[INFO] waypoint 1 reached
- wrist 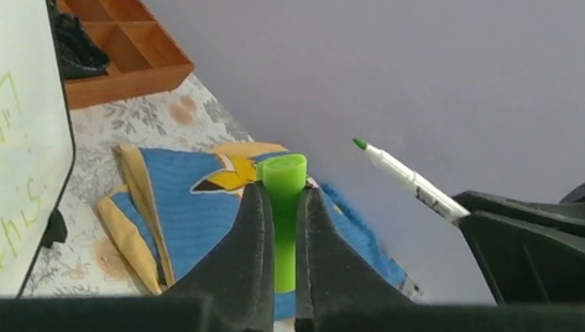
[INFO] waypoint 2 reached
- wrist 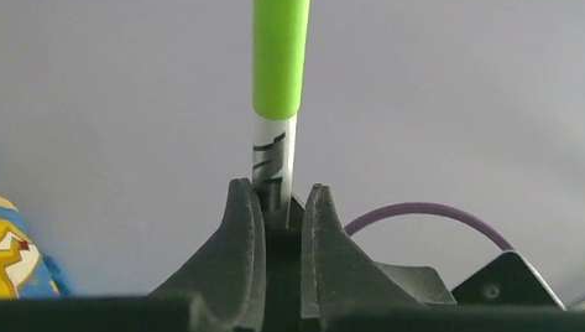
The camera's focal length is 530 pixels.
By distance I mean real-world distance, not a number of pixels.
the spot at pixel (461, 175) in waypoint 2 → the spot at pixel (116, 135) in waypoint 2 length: 53.8 centimetres.
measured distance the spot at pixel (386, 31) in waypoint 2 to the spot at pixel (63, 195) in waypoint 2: 55.9 centimetres.
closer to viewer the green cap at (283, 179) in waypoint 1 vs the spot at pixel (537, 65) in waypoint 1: The green cap at (283, 179) in waypoint 1.
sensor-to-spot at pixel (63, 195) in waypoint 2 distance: 82.8 centimetres.
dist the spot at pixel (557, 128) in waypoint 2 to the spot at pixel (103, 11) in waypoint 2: 72.8 centimetres.
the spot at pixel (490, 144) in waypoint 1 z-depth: 80.3 centimetres.
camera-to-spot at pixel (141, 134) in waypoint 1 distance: 65.7 centimetres.
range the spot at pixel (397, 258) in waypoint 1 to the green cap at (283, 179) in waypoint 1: 80.8 centimetres.
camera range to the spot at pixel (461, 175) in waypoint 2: 82.5 centimetres.
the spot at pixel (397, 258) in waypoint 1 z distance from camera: 90.9 centimetres.
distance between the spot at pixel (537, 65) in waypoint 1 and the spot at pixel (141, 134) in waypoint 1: 55.3 centimetres.
